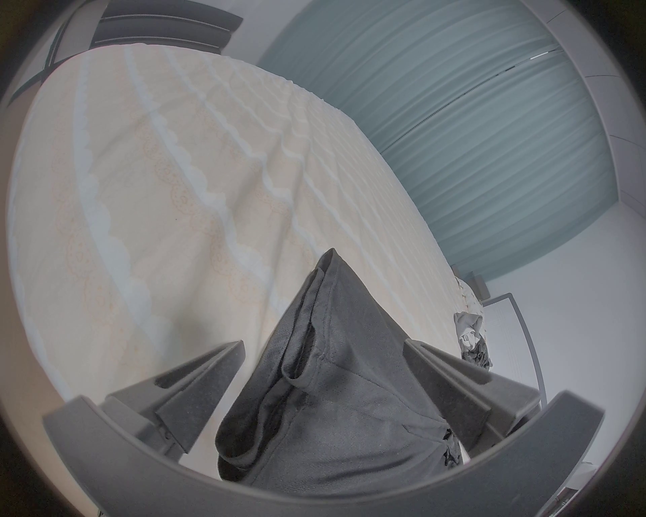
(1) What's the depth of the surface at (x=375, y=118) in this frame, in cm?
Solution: 120.4 cm
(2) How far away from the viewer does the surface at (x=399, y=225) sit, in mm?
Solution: 480 mm
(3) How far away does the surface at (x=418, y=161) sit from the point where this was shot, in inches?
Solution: 49.4 in
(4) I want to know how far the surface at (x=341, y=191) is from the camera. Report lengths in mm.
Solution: 289 mm
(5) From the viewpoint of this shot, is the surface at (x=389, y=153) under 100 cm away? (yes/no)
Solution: no
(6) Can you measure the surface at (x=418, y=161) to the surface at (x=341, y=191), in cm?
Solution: 144.2 cm
